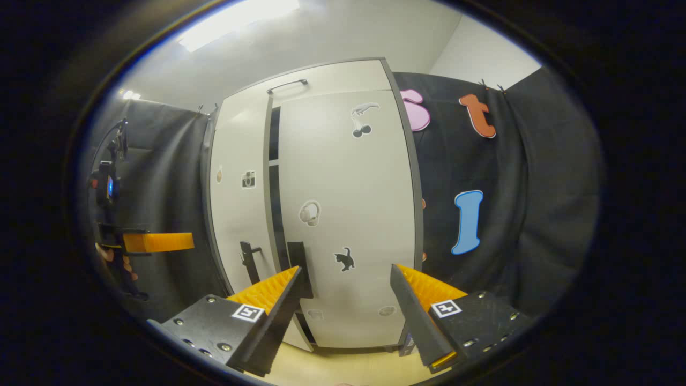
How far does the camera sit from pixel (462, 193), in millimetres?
Pixel (462, 193) sits about 562 millimetres away.
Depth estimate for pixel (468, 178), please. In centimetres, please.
Close to 54.9 centimetres.
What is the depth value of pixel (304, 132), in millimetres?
I'd estimate 322 millimetres.
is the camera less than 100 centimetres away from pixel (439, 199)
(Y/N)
Y
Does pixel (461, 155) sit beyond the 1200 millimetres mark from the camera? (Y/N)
N
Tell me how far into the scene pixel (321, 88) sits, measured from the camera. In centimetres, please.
Estimated at 35.6 centimetres.
